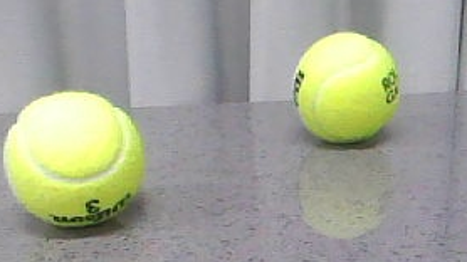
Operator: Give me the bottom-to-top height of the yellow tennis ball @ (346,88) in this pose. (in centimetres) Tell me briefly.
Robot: I'd say 6.1 cm.
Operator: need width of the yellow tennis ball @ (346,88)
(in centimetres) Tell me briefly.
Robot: Around 6.4 cm across.
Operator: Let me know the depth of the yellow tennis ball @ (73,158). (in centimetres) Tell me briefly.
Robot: About 38.2 cm.
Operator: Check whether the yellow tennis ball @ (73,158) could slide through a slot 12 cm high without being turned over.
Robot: yes
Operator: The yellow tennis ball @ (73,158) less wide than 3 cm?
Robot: no
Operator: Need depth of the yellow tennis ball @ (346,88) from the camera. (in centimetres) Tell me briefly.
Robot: It's roughly 49.4 cm from the lens.
